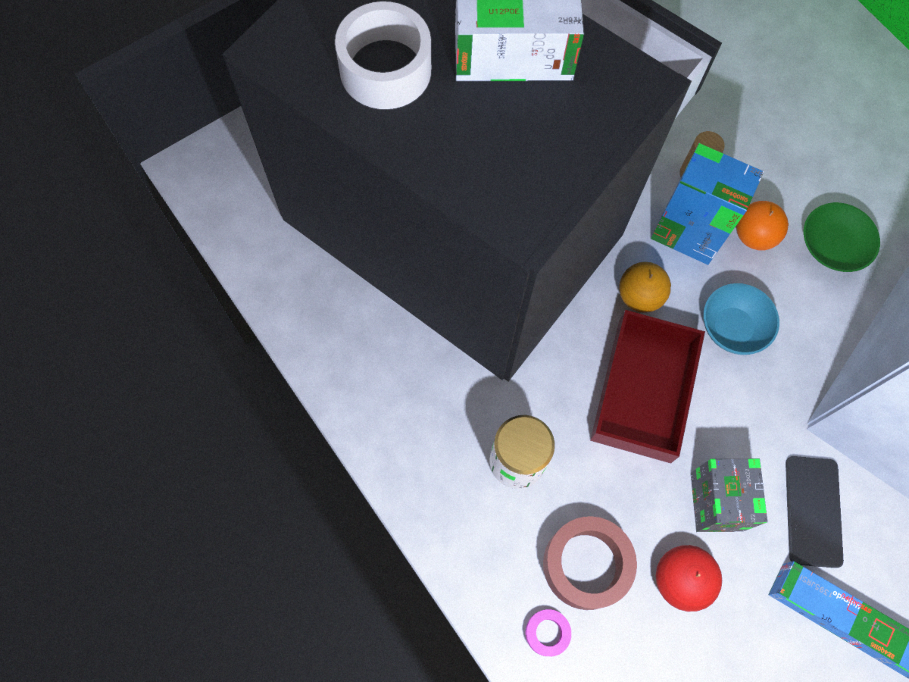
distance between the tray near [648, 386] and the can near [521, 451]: 0.24m.
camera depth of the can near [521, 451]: 1.08m.
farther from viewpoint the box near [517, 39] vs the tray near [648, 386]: The tray.
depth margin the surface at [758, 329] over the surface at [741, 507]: 0.17m.
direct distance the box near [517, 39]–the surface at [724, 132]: 0.59m.
